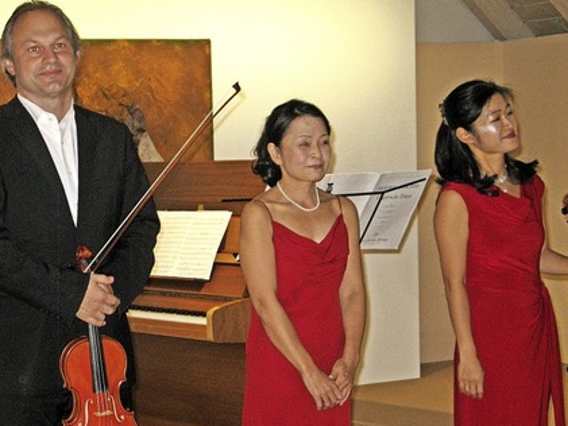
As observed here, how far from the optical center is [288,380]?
333cm

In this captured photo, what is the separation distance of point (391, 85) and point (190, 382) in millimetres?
2532

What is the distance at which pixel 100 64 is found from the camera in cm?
582

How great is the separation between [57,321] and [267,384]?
85cm

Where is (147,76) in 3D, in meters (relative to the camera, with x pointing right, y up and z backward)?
(-0.63, 0.64, -5.96)

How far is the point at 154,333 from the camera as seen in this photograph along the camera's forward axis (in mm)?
4652

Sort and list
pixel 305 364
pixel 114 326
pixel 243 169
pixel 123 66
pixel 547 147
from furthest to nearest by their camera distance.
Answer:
pixel 547 147, pixel 123 66, pixel 243 169, pixel 305 364, pixel 114 326

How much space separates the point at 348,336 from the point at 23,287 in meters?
1.07

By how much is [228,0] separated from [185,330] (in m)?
2.27

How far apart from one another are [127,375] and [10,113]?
0.60m

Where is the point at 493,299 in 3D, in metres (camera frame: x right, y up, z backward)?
(0.57, -0.24, -3.53)

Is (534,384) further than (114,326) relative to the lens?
Yes

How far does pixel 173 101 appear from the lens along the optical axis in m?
6.05

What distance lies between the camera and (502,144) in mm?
3543

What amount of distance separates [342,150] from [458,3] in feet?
5.05

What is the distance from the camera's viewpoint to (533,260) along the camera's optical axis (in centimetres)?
356

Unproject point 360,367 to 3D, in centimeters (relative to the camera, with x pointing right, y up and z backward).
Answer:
(41, -82, -686)

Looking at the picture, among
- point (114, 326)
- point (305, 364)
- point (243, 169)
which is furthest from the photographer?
point (243, 169)

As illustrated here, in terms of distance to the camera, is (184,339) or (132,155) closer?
(132,155)

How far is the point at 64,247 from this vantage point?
8.64 ft

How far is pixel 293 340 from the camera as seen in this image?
10.6ft

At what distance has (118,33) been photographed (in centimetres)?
590
